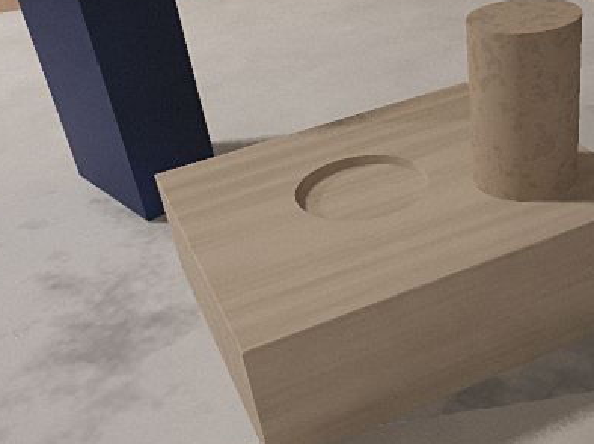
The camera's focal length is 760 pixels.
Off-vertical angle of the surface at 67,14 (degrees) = 0
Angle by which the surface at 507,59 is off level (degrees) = 90
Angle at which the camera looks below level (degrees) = 31
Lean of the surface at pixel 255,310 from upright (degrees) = 90
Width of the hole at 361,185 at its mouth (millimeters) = 49
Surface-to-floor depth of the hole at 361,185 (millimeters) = 4
